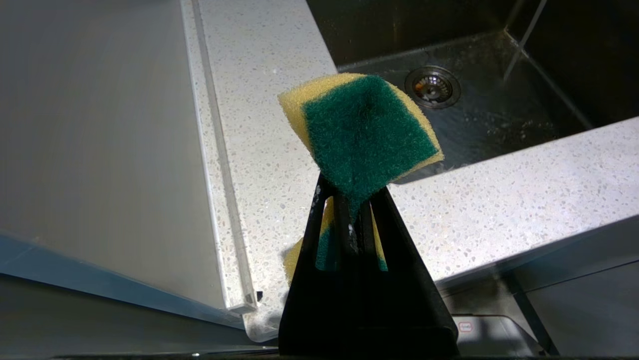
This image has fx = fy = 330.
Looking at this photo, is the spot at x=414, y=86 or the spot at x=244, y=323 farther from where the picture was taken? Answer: The spot at x=414, y=86.
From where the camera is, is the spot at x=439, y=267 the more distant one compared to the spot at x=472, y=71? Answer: No.
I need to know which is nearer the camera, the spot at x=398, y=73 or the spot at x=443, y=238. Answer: The spot at x=443, y=238.
